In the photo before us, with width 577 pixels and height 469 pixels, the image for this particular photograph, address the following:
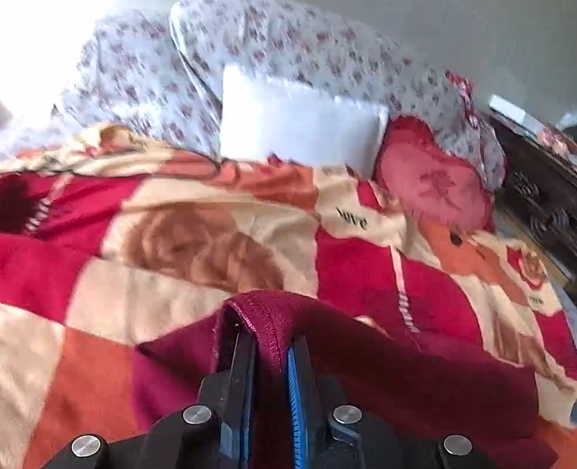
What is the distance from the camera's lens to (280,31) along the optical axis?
794 mm

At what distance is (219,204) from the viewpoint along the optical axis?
408 millimetres

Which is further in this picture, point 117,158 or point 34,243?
point 117,158

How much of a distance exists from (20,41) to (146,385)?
128.9 centimetres

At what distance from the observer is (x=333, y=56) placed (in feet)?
2.765

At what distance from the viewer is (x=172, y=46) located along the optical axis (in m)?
0.754

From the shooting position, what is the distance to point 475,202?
902 millimetres

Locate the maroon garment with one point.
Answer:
(390, 382)

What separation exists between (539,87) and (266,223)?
5.646ft

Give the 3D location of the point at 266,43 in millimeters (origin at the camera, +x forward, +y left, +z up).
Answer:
(794, 48, 469)

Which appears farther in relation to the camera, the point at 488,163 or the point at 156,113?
the point at 488,163

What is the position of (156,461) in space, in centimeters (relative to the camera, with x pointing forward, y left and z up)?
(5.6, 2.5, -4.4)

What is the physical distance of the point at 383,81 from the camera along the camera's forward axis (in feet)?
2.927

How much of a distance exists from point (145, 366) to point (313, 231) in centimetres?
31.7

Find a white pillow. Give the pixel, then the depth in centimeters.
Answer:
(296,122), 76.2 centimeters

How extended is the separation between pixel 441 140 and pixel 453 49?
52.9cm

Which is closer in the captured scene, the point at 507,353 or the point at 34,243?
the point at 34,243

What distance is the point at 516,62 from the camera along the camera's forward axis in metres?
1.260

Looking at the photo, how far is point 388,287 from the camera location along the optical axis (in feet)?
1.582
